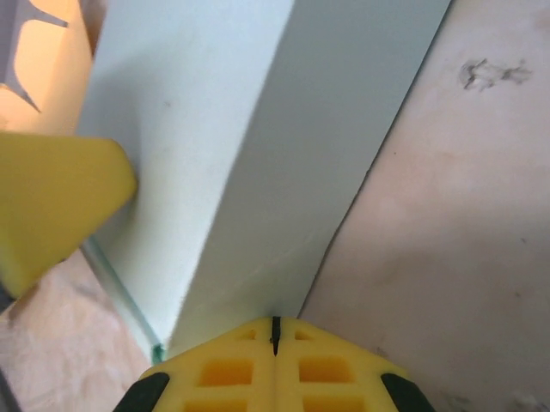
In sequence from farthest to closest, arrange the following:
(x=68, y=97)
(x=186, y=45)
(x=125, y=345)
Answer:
(x=68, y=97)
(x=125, y=345)
(x=186, y=45)

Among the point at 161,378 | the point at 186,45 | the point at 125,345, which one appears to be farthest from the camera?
the point at 125,345

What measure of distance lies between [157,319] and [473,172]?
0.266ft

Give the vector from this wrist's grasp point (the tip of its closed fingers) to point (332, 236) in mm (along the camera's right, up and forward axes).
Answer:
(15, 28, 2)

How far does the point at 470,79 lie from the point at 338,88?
0.106 ft

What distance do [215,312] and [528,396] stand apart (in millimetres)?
66

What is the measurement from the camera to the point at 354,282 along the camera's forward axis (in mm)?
91

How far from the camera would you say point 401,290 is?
0.269ft

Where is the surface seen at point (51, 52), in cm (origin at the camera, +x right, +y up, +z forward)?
(-20.2, 14.2, 30.2)

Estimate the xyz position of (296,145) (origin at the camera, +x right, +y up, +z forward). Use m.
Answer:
(0.005, 0.014, 0.073)

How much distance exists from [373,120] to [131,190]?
0.214 ft

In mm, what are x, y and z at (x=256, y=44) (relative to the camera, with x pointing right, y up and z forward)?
(-4, 32, 65)

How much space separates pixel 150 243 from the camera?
0.087 meters

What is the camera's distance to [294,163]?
75 mm

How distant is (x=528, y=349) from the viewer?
6.5 centimetres

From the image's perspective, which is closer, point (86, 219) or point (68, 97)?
point (86, 219)

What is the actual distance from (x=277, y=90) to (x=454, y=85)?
4.5cm

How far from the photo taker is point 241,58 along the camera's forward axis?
0.068 metres

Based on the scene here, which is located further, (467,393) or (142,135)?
(142,135)

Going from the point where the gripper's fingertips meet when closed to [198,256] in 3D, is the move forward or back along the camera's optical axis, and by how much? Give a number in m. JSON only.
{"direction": "back", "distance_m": 0.021}

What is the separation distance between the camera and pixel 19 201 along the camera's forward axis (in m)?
0.067

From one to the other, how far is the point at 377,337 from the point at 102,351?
0.164 m

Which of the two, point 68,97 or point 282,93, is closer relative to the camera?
point 282,93

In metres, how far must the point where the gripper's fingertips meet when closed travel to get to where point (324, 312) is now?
0.015

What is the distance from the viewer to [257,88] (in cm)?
6.4

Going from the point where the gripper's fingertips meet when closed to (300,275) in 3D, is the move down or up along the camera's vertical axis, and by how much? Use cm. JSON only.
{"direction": "up", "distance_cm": 1.7}

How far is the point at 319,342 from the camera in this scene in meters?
0.075
